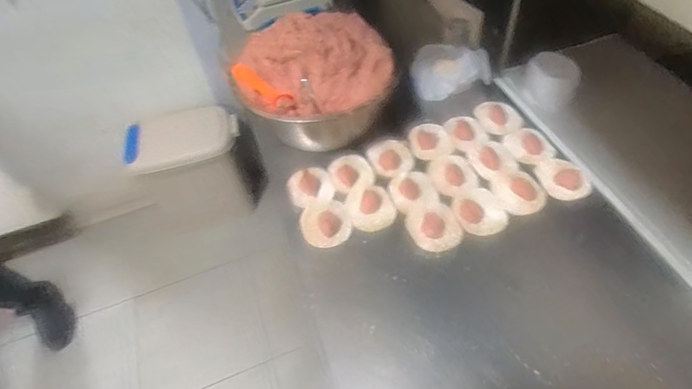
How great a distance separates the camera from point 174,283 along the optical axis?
159.4 centimetres

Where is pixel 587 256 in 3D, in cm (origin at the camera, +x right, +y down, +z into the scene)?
(33.8, 8.7, 57.6)

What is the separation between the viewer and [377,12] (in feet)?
3.75

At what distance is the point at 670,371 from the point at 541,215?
9.57 inches

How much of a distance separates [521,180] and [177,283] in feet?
4.33

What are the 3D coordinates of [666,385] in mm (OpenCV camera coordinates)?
(374, 222, 481)

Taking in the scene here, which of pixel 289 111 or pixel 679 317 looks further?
pixel 289 111

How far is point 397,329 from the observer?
1.840ft

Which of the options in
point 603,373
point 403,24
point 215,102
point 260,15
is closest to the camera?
point 603,373

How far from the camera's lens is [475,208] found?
65.1 centimetres

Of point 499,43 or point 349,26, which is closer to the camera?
point 349,26

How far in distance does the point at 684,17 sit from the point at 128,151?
142.6 cm

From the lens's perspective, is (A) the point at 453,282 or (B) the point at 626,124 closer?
(A) the point at 453,282

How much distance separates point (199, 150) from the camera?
1380 mm

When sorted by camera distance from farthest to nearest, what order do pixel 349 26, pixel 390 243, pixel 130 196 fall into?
pixel 130 196 → pixel 349 26 → pixel 390 243

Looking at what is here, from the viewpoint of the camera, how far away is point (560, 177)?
0.67 meters

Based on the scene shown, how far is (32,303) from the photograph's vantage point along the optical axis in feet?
4.69

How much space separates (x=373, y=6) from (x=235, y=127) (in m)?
0.60

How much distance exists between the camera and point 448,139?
0.73m

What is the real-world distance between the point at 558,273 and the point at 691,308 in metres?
0.16

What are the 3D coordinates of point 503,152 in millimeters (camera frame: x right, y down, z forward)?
(271, -72, 708)

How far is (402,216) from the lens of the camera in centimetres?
65.7

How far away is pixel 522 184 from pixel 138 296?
1.40m
